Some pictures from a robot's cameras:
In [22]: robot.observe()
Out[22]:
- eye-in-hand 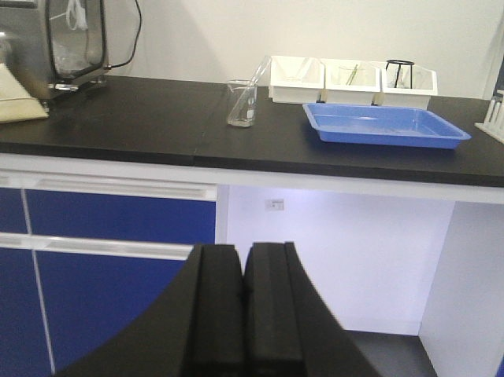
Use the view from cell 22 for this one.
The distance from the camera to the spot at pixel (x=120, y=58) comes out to 1394mm.
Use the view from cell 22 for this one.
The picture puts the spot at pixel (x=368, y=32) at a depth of 1300mm.
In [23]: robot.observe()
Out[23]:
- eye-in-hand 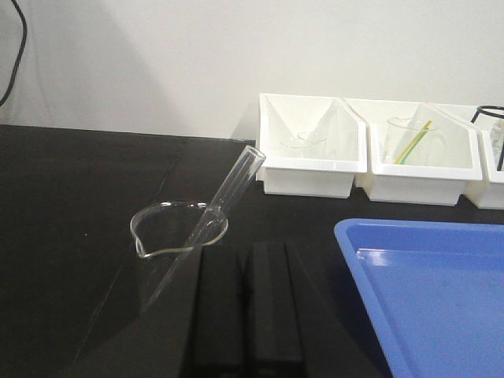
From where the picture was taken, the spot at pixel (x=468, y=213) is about 558mm away.
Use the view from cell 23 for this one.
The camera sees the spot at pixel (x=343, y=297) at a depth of 383mm.
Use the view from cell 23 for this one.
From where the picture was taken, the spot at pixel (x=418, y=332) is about 344mm away.
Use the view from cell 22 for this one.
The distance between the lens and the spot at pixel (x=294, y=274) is 98mm.
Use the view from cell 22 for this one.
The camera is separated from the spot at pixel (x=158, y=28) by 1352mm.
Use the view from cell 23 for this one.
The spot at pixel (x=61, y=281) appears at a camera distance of 387mm.
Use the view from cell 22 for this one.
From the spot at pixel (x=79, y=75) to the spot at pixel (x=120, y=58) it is 384mm.
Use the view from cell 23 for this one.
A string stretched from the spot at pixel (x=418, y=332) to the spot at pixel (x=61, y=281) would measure 337mm.
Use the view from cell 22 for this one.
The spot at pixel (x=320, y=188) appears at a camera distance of 744mm.
